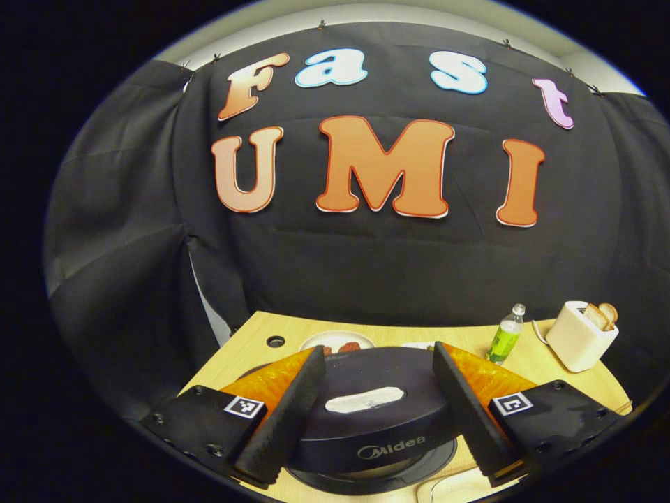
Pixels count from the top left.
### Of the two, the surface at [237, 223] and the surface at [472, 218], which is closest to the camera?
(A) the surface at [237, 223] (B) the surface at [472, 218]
(B)

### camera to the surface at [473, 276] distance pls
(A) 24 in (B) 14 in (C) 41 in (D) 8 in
(A)

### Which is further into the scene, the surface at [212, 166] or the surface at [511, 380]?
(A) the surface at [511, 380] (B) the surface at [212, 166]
(B)

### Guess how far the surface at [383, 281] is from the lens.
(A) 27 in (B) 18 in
(A)

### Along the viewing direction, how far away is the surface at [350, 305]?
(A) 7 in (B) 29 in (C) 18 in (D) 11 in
(B)

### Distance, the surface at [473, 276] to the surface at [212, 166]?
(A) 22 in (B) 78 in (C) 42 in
(C)

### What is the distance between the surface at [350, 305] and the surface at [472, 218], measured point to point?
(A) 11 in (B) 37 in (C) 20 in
(C)

